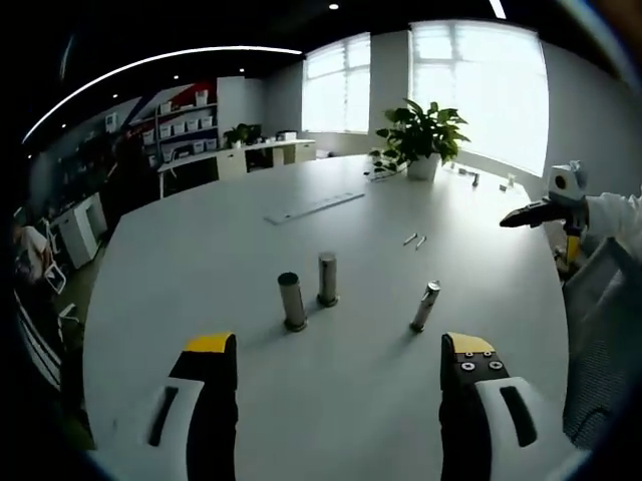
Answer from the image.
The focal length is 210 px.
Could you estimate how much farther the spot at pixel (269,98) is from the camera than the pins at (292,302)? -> 3.95 meters
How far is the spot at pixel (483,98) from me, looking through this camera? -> 1.51 meters
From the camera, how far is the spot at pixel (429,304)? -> 0.18 meters
